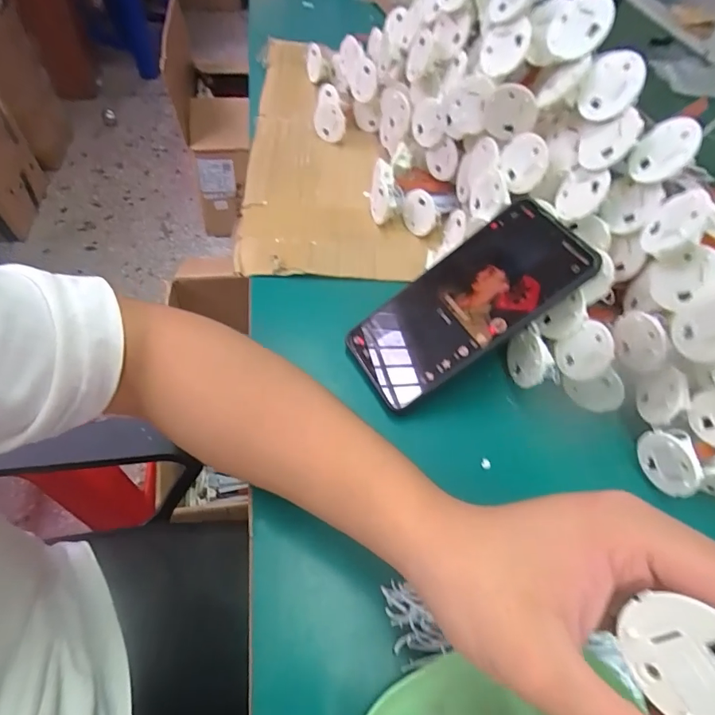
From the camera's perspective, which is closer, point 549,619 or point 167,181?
point 549,619

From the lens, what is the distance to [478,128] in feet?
1.190

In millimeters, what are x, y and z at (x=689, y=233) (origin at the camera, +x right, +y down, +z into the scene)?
(183, -68, 258)

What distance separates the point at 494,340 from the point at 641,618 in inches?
6.96

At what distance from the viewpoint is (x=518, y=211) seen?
0.313 m

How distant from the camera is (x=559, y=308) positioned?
0.309m

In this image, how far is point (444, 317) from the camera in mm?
313

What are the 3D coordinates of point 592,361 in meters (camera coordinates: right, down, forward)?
(0.150, 0.003, 0.294)

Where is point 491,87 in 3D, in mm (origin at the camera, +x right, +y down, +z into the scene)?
(95, -193, 333)

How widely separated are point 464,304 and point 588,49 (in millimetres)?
183

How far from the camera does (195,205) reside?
5.033 ft

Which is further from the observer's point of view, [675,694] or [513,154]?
[513,154]

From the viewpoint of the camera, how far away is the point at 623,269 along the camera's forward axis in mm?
320

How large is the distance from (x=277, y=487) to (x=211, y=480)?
632 millimetres

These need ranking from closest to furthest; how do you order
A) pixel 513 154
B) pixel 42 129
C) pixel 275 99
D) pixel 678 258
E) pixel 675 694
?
pixel 675 694 → pixel 678 258 → pixel 513 154 → pixel 275 99 → pixel 42 129

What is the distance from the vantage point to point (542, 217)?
1.006ft

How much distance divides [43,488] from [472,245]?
672 mm

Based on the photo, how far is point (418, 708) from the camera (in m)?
0.211

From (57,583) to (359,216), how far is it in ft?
1.379

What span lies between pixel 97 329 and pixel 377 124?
39.7cm

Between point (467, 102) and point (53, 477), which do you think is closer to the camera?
point (467, 102)

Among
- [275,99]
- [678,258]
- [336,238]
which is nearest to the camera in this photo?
[678,258]

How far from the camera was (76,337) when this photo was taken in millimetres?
234
